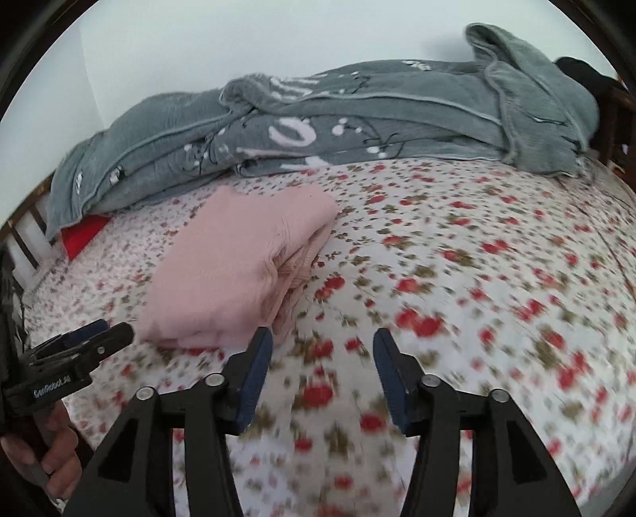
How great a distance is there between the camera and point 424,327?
0.574 ft

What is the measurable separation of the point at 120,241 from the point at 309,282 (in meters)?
0.564

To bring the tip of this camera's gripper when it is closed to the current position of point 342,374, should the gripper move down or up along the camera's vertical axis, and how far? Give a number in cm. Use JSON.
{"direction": "down", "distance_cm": 3.8}

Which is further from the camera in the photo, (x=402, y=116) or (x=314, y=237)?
(x=402, y=116)

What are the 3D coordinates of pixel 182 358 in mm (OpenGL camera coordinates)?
(-138, -86, -202)

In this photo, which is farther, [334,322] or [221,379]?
[334,322]

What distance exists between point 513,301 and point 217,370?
263mm

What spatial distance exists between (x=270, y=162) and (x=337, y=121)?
167 millimetres

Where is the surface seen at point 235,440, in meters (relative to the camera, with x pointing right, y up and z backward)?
(-0.066, -0.128, -0.145)

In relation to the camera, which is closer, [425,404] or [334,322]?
[425,404]

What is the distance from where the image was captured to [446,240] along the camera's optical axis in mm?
244

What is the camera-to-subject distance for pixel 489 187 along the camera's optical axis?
1.056 feet

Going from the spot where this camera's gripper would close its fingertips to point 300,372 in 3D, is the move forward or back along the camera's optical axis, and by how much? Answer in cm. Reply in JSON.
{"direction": "forward", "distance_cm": 4.6}

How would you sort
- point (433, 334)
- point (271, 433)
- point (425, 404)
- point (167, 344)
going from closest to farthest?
point (425, 404) → point (271, 433) → point (433, 334) → point (167, 344)

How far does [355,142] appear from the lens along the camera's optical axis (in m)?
0.431

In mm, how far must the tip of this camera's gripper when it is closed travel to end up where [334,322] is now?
71

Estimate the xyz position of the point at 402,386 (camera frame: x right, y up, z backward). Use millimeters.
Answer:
(27, -40, -75)

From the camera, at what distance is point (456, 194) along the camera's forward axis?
1.044ft

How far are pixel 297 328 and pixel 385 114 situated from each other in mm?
411

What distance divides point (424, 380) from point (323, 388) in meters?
0.106

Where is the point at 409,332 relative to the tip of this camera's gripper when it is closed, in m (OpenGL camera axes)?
(0.064, -0.010, -0.046)

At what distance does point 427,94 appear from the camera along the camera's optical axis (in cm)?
34.3

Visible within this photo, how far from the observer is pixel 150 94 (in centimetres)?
60.9

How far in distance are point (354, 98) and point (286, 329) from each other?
437mm

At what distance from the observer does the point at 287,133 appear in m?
0.434

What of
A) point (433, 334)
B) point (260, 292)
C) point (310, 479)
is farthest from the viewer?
point (260, 292)

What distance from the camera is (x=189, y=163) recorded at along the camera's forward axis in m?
0.491
